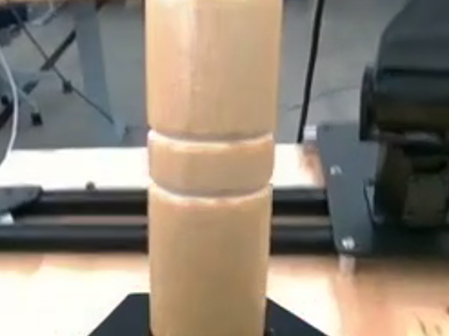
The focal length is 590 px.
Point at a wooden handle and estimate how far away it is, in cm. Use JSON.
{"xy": [211, 2], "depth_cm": 6.9}
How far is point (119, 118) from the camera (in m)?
2.677
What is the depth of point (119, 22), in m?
3.866
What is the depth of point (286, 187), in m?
0.509
